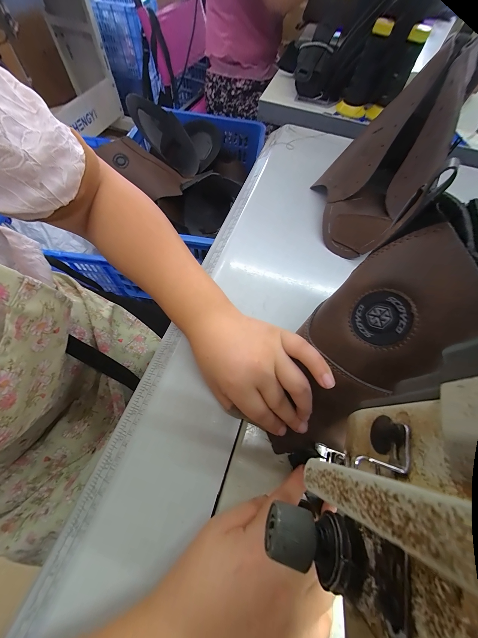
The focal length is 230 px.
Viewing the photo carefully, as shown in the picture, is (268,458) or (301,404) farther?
(268,458)

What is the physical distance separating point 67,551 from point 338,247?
1.425 ft

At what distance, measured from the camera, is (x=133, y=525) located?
18.7 centimetres

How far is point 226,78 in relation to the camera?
77.4 cm

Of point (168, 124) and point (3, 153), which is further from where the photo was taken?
point (168, 124)

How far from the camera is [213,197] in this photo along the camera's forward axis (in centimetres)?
68.7

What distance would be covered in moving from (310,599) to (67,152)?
0.377 metres

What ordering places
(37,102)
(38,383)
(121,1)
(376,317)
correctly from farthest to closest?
(121,1) → (38,383) → (37,102) → (376,317)

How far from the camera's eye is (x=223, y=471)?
0.687 ft

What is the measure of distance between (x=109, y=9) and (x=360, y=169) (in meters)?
1.822

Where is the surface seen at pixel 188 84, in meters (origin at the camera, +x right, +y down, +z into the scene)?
(-0.248, -1.148, 1.143)

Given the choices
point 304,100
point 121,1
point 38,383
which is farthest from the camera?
point 121,1

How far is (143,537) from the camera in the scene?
0.183 m

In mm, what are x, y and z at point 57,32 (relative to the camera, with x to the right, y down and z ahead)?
(-899, -1410, 1155)

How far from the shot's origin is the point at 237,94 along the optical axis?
0.808 metres

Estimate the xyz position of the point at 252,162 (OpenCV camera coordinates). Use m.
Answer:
(0.050, -0.566, 0.839)

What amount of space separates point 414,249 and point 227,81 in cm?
98.7

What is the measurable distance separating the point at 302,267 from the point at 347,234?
0.312 m

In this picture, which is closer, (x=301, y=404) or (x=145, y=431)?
(x=301, y=404)

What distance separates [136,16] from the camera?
1138mm

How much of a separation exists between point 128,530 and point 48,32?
2062 mm

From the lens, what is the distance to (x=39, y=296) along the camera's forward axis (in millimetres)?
188

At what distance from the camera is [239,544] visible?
151 millimetres
